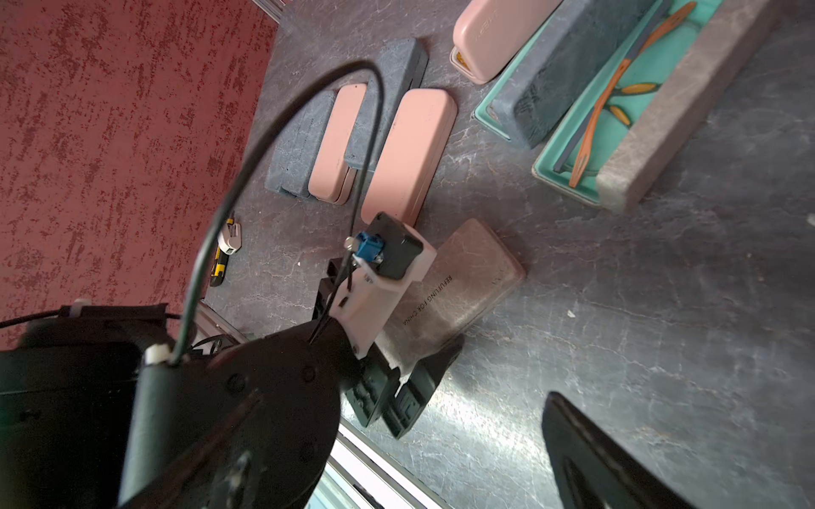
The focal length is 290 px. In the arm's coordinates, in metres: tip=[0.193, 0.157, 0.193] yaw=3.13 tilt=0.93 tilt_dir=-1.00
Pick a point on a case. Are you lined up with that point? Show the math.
Case: pixel (467, 273)
Where the gripper would land, going straight down: (537, 366)
Gap right in the image: about -0.045 m
Gap up in the image: about 0.074 m
Image right, in the arm's axes = (cos(yaw), sin(yaw)) = (cos(3.13), sin(3.13)) = (-1.000, 0.012)
Image up, in the arm's axes = (-sin(yaw), cos(yaw)) = (-0.012, -1.000)
Move = gap right * image right + gap up * image up = -0.045 * (-1.000, 0.012) + 0.074 * (-0.012, -1.000) = (0.044, -0.075) m
Target = tip + move = (0.193, 0.157) + (0.044, -0.075) = (0.237, 0.082) m
Length of the move = sqrt(0.044^2 + (-0.075)^2) = 0.087 m
Lined up (within 0.02 m)? 0.087 >= 0.02, so no
